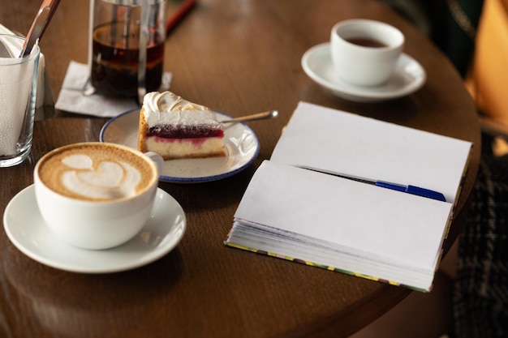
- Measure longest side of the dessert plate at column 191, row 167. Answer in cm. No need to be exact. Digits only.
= 16
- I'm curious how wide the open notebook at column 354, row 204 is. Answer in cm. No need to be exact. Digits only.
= 20
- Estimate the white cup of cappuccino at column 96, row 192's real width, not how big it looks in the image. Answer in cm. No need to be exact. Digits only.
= 10
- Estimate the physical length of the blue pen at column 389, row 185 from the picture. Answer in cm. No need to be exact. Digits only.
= 15
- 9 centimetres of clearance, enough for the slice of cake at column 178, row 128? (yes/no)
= yes
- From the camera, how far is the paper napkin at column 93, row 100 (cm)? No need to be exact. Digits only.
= 114
